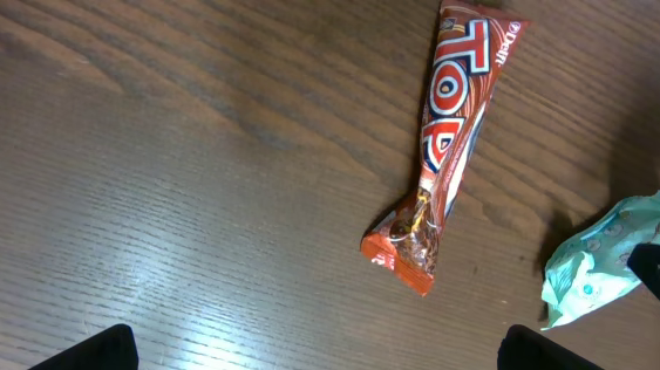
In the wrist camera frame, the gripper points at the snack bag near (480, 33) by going up.
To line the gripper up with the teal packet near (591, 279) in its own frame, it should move 18.3 centimeters right and 7.9 centimeters down.
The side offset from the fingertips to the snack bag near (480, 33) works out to 9.2 centimeters right.
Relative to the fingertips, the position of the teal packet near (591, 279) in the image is higher.
